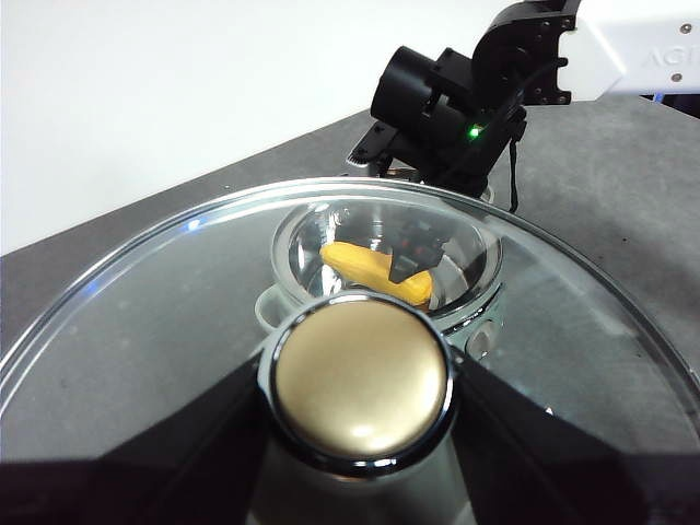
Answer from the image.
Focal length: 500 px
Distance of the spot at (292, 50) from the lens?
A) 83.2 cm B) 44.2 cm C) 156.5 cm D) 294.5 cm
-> A) 83.2 cm
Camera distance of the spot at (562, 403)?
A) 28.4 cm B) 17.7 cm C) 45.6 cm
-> B) 17.7 cm
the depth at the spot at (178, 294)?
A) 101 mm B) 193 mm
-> B) 193 mm
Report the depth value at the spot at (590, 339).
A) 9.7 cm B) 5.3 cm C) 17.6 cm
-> C) 17.6 cm
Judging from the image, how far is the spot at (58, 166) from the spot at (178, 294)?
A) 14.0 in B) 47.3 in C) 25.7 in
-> C) 25.7 in
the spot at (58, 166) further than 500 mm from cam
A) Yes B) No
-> A) Yes
